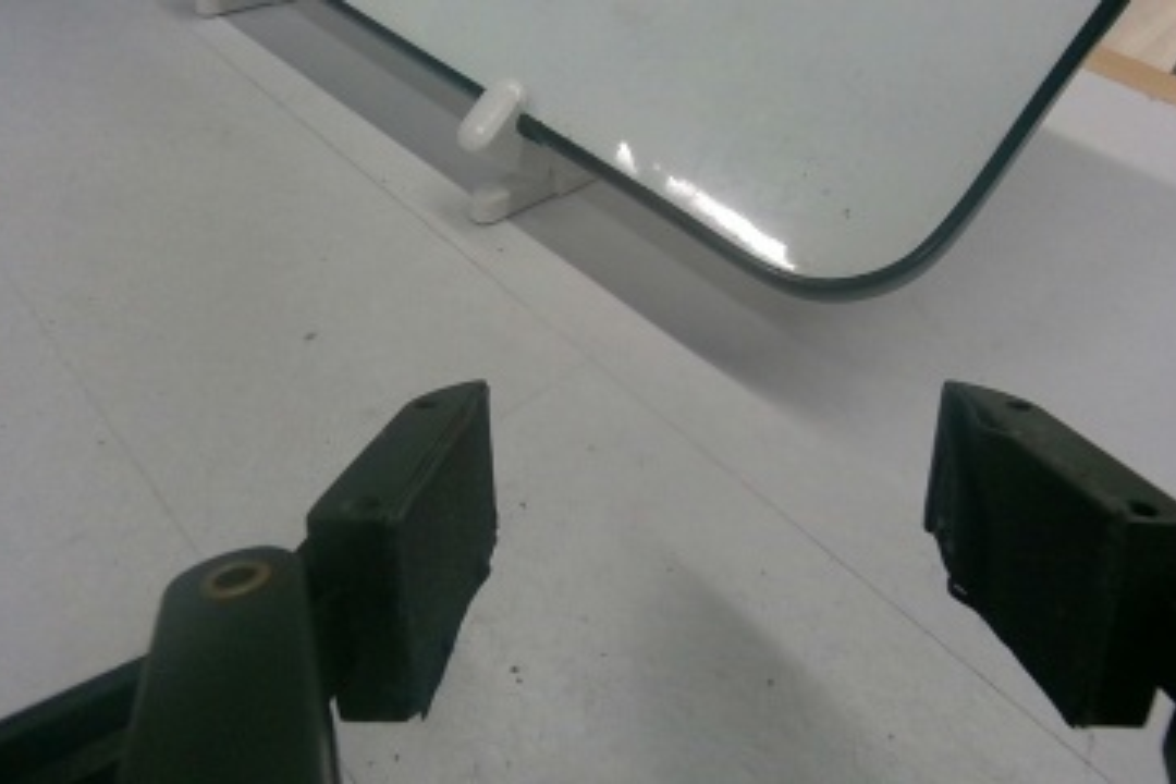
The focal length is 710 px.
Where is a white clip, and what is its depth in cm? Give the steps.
Location: (540, 178)
Opposite edges: (467, 114), (535, 202)
Size in pixels = sqrt((535 - 467)^2 + (202 - 114)^2) = 111 px
True size ≈ 3.3 cm
Depth = focal length * true size / size in pixels = 710 * 3.3 / 111 = 21.1 cm
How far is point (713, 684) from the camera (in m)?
0.132
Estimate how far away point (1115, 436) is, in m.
0.184
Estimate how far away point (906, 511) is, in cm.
16.1
